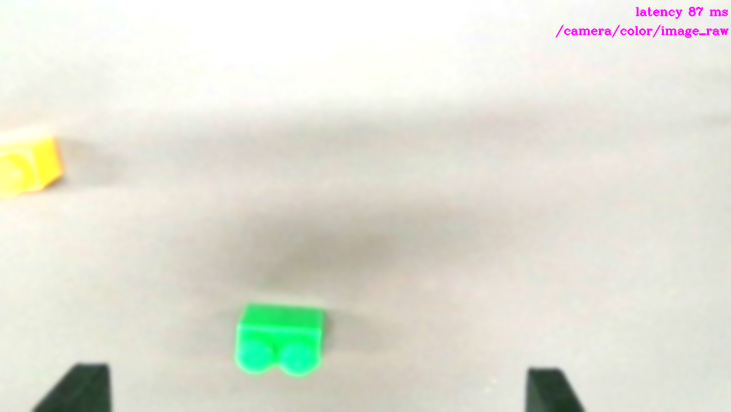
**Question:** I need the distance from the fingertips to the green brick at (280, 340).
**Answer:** 382 millimeters.

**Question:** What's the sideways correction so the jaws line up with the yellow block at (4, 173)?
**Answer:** 242 millimeters left.

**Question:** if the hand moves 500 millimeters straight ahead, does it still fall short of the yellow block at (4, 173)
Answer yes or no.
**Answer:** No.

